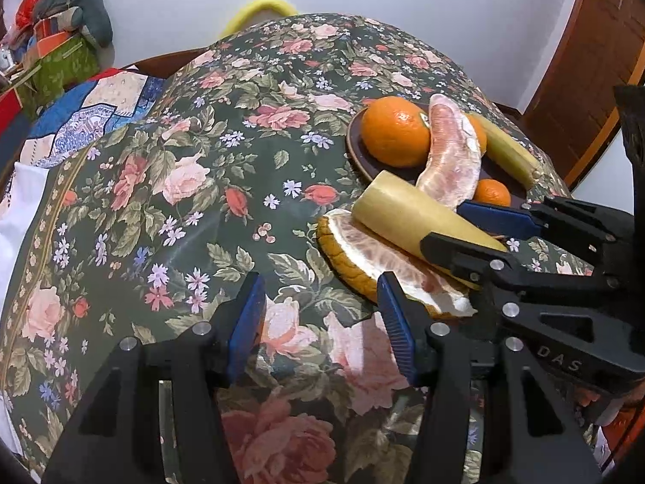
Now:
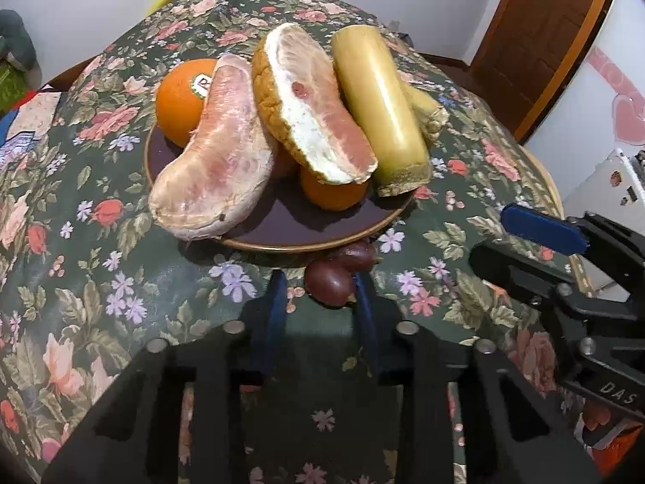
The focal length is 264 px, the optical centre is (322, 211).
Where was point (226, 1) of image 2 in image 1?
[347, 31]
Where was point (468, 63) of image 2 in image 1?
[521, 112]
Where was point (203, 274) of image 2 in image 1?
hidden
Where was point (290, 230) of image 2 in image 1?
hidden
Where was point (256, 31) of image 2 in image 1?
[380, 68]
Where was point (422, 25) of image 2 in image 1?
[483, 70]
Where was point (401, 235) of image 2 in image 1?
[517, 243]
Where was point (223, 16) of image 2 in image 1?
[349, 46]
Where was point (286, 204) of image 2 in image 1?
hidden
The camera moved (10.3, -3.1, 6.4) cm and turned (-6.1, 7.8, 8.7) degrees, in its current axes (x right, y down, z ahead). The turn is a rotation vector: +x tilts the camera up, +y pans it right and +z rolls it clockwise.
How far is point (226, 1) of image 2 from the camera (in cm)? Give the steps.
Match in image 1: (347, 31)
Lens distortion: too large to triangulate
Depth ≈ 32.1 cm
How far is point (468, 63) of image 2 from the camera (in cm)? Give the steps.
Match in image 1: (521, 112)
Lens distortion: too large to triangulate
Depth ≈ 173.4 cm
